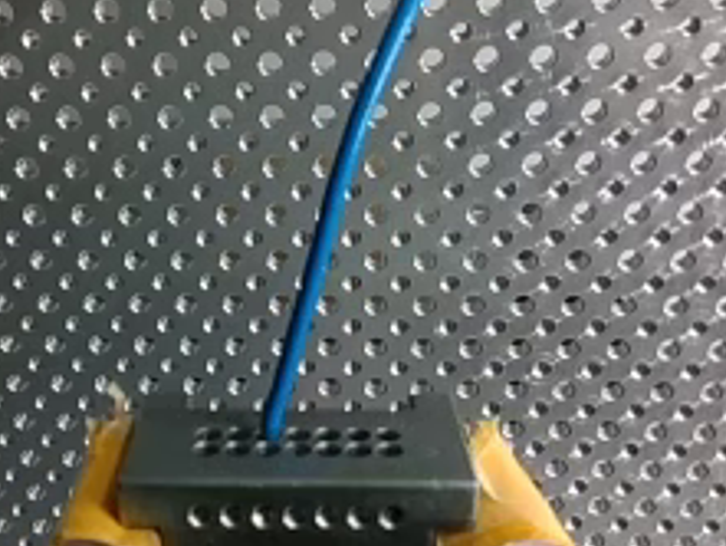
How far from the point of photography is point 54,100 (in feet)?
1.24

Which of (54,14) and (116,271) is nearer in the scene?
(54,14)

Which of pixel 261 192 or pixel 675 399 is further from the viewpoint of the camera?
pixel 675 399

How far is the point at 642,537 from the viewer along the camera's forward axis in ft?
1.53

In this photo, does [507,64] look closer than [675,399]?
Yes

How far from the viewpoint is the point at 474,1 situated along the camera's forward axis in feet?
1.19

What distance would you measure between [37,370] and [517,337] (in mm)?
209

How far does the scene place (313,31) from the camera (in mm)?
367

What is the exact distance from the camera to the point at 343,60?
372 mm

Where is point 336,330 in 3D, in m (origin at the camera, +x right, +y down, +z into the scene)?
(-0.011, 0.024, 0.417)

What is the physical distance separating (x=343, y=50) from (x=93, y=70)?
95 millimetres

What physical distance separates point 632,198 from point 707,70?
0.173ft

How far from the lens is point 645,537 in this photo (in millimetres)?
466

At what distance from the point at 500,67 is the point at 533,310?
0.10m

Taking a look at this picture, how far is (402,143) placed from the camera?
15.29 inches

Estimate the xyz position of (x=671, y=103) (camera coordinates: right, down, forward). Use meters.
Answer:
(0.113, -0.062, 0.378)

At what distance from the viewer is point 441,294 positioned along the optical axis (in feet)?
1.35
